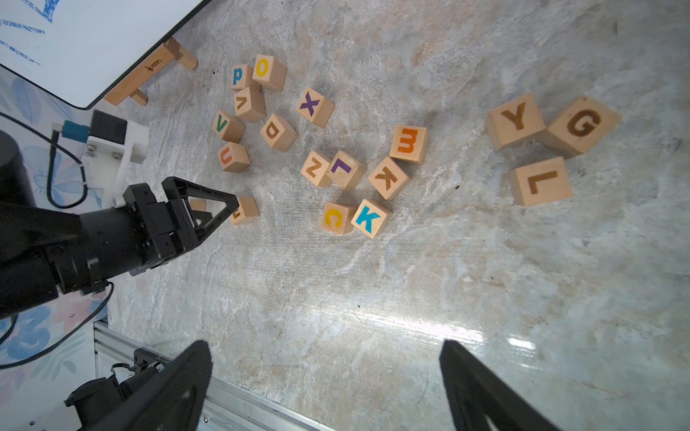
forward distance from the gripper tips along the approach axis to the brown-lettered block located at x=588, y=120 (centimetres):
13
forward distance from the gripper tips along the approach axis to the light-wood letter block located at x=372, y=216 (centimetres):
16
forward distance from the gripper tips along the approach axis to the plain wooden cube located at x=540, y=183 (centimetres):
12
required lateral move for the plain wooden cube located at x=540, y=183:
right
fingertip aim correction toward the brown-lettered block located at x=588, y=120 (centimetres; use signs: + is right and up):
[+19, +7]
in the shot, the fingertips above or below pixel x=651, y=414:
above
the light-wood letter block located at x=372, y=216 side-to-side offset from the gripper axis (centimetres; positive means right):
+4
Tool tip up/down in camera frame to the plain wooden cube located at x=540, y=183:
up
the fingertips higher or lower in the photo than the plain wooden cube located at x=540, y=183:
lower
